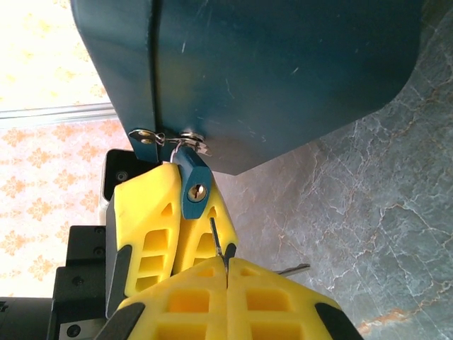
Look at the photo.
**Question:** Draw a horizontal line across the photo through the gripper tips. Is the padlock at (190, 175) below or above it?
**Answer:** above

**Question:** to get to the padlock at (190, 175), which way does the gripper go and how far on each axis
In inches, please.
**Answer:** left 0.6, up 0.8, forward 1.2

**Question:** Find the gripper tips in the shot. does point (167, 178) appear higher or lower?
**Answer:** higher

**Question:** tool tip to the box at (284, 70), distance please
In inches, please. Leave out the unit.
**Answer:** 2.6

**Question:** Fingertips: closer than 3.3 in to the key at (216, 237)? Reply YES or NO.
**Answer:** YES

